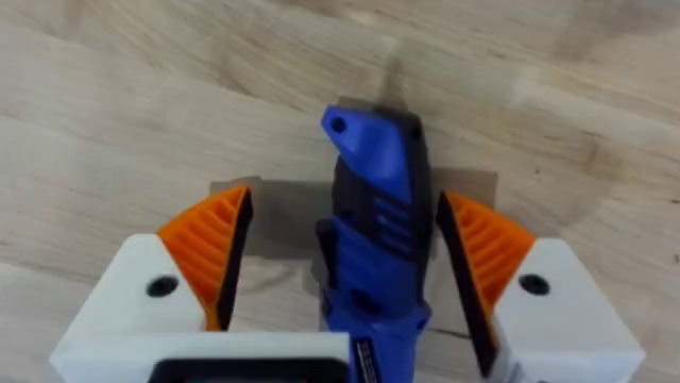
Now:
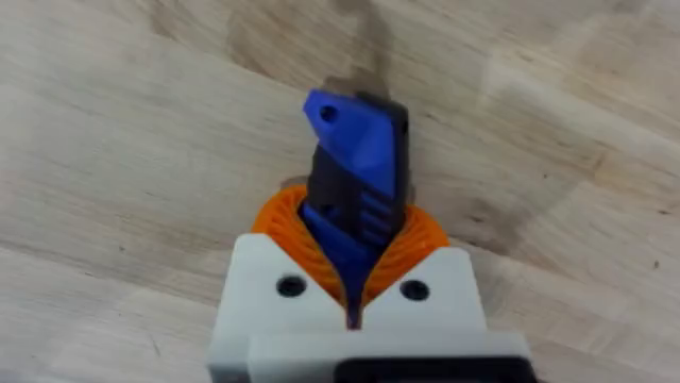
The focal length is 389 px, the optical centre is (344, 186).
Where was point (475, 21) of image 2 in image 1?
[443, 25]
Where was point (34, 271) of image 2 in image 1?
[60, 292]
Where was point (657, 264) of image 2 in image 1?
[676, 258]
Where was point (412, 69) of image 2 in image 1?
[387, 77]
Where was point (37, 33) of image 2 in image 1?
[52, 76]
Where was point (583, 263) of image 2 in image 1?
[593, 260]
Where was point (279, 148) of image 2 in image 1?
[269, 162]
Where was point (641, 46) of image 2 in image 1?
[618, 32]
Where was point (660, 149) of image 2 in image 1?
[658, 135]
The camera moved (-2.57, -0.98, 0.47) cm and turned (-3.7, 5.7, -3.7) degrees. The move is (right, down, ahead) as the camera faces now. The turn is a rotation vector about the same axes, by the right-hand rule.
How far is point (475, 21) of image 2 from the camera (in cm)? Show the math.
Match in image 1: (443, 25)
Lens distortion: small
Without the rotation = (443, 25) rotated by (3.7, -5.7, 3.7) degrees = (416, 4)
Parallax in x = 416 - 475 = -59 px
Pixels from centre = 416 - 344 = 72 px
Depth = (focal length * move right - pixels from centre * move ahead) / parallax = (389 * (-2.57) - 72 * 0.47) / (-59) = (-999.73 - 33.84) / (-59) = -1033.57 / (-59) = 17.5 cm
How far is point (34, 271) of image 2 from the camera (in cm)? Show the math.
Match in image 1: (60, 292)
Lens distortion: small
Without the rotation = (60, 292) rotated by (3.7, -5.7, 3.7) degrees = (-5, 252)
Parallax in x = -5 - 34 = -39 px
Pixels from centre = -5 - 344 = -349 px
Depth = (focal length * move right - pixels from centre * move ahead) / parallax = (389 * (-2.57) - (-349) * 0.47) / (-39) = (-999.73 - (-164.03)) / (-39) = -835.7 / (-39) = 21.4 cm
